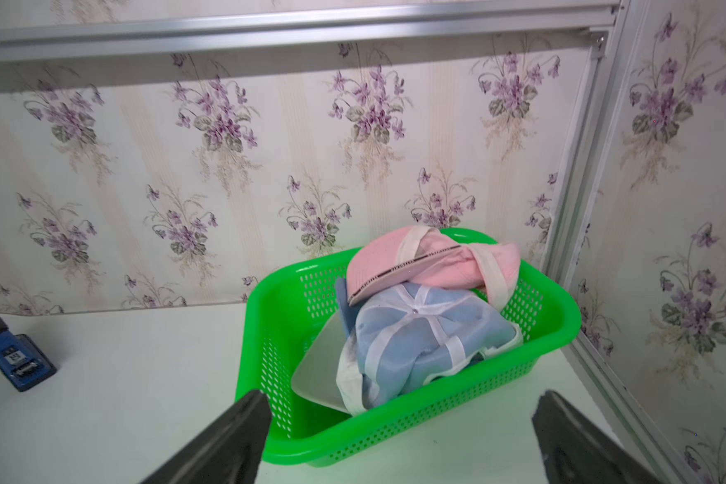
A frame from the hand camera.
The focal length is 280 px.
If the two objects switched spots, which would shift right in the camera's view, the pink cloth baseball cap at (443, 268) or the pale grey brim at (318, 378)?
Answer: the pale grey brim
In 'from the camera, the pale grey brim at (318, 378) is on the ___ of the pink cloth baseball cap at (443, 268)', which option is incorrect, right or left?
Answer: right
